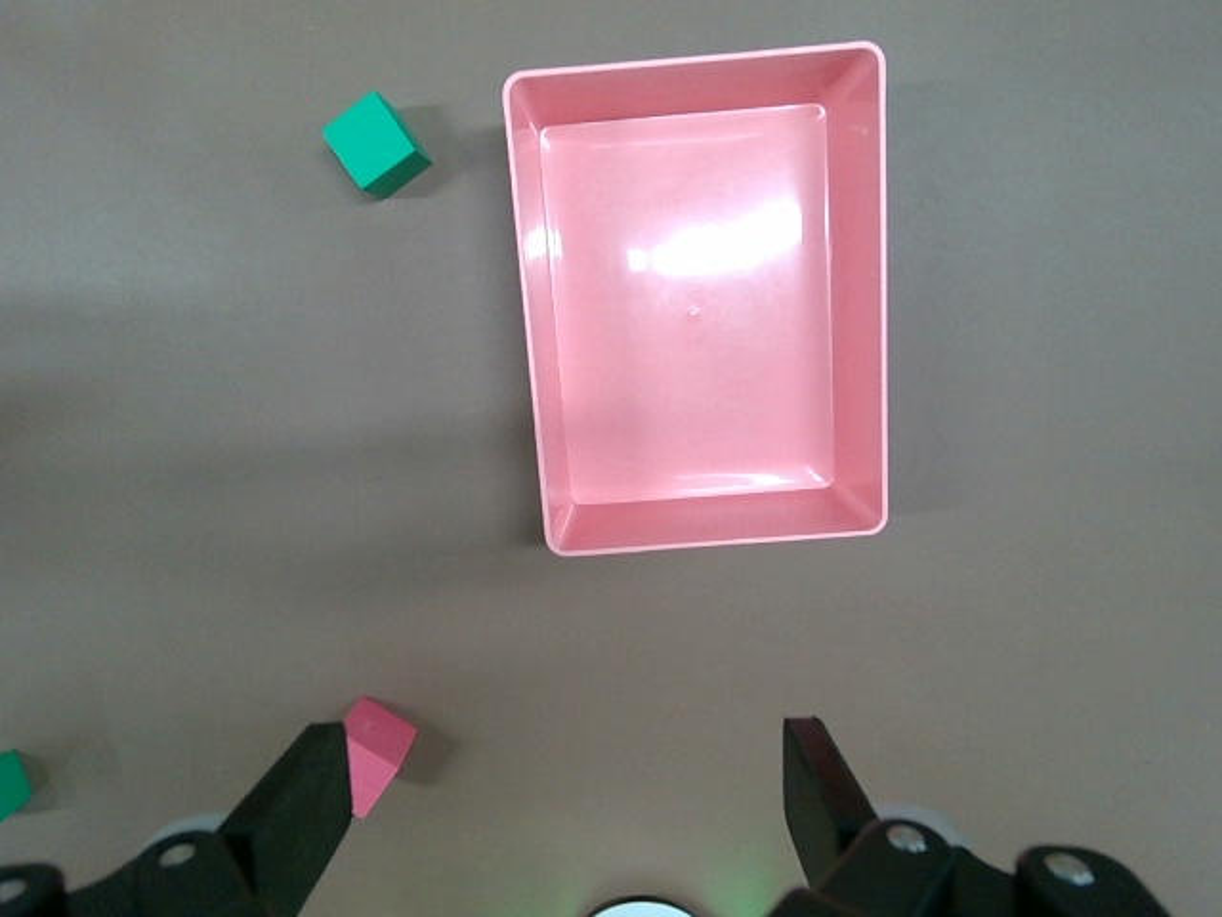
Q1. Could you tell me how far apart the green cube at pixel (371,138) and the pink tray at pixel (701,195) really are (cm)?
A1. The distance is about 24.2 cm.

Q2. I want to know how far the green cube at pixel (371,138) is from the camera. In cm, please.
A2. Approximately 51.5 cm.

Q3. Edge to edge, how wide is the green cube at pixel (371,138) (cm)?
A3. Roughly 5.1 cm.

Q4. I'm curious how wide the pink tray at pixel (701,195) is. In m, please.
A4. I'd put it at 0.243 m.

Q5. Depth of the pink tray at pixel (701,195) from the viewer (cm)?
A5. Looks like 56.1 cm.

